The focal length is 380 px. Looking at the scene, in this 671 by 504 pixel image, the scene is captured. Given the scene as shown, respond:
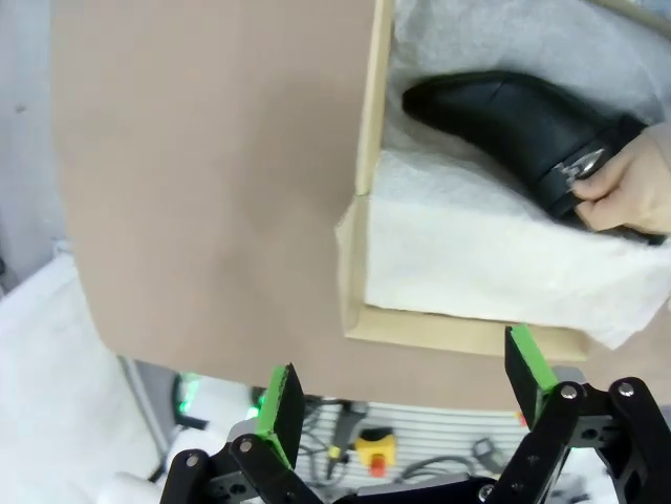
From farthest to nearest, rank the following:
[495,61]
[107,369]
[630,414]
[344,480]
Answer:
[107,369] → [344,480] → [495,61] → [630,414]

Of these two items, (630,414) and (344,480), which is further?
(344,480)

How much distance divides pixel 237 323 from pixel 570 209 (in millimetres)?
440

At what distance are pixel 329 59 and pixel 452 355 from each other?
1.324 feet

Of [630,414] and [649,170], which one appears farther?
[649,170]

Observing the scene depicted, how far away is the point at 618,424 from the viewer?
0.247ft

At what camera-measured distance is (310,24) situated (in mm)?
337

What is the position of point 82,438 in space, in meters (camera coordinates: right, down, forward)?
(-1.280, 0.905, 1.451)

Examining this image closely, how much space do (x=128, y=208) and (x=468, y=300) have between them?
447 millimetres

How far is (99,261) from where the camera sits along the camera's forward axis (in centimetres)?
51.0

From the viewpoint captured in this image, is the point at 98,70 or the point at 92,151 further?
the point at 92,151

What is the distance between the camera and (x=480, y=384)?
518mm

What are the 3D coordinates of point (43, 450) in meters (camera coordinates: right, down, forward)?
(-1.326, 0.871, 1.179)

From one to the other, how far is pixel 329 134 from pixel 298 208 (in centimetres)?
9.3

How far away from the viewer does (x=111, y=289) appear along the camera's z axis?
1.747ft

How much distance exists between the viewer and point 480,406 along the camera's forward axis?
21.17 inches

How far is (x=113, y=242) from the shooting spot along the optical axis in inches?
19.24

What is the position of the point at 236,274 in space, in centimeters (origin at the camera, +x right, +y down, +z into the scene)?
(-13.1, 2.2, 48.4)

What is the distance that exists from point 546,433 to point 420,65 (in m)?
0.302

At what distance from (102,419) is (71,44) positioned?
1.929 metres

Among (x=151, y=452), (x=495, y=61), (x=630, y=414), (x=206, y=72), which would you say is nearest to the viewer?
(x=630, y=414)

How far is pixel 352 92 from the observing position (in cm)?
36.6

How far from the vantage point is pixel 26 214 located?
5.140 feet
